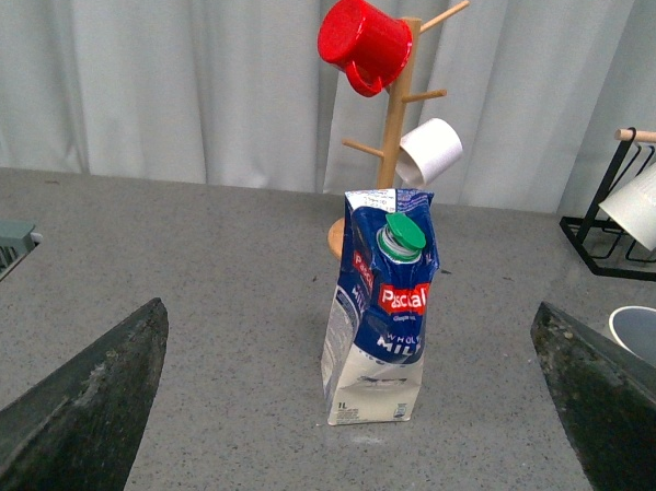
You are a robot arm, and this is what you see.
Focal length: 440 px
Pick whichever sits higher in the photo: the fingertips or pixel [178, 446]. the fingertips
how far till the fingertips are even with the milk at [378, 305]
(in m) 0.151 meters
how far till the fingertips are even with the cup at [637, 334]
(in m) 0.205 meters
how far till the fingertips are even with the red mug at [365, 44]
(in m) 0.364 meters
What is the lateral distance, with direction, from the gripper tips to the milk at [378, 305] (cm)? right 3.8 centimeters
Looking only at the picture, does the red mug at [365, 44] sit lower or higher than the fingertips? higher
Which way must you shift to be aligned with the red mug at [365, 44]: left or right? right
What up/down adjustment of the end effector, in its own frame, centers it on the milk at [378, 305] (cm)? down 12.0 centimeters
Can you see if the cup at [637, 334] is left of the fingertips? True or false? false
